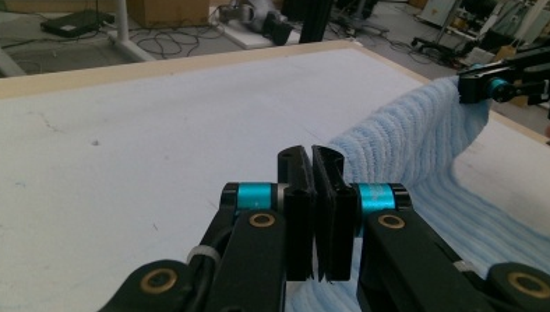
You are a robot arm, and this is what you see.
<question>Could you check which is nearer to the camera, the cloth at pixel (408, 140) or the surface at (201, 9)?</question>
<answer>the cloth at pixel (408, 140)</answer>
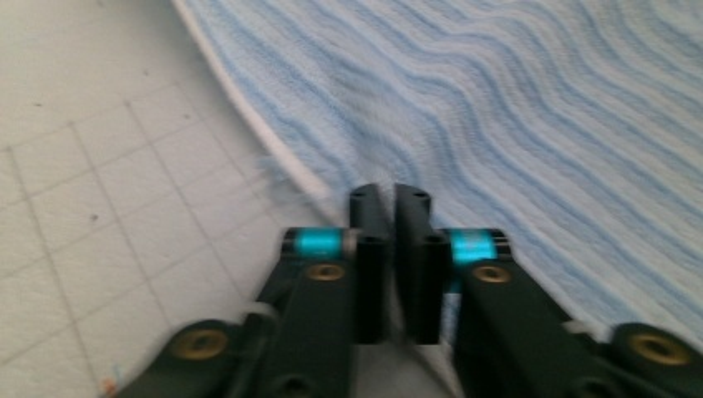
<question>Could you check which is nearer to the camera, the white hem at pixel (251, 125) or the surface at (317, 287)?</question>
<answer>the surface at (317, 287)</answer>
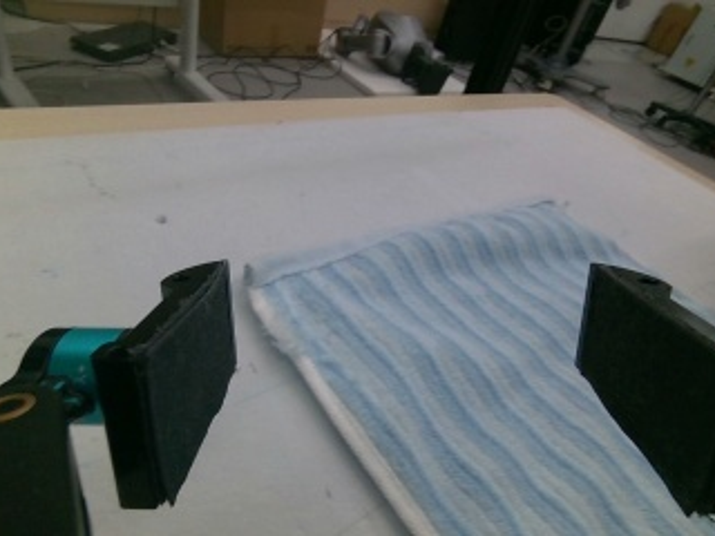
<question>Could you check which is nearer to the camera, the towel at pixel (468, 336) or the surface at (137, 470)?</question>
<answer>the surface at (137, 470)</answer>
